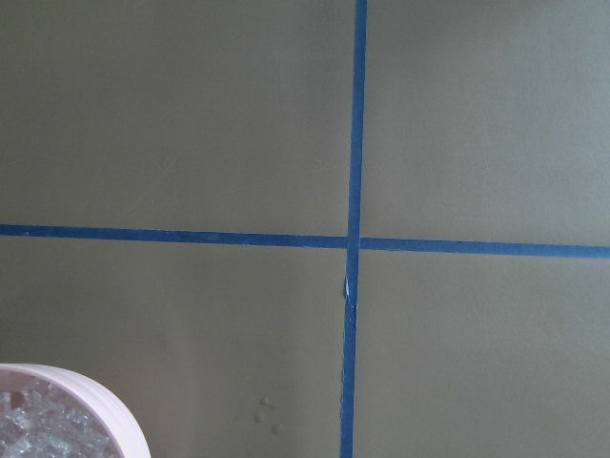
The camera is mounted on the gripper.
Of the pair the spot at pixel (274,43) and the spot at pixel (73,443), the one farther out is the spot at pixel (274,43).
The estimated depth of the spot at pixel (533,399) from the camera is 357 mm.
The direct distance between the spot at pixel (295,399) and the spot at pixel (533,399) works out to 193 mm.
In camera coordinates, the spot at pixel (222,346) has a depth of 374 mm.
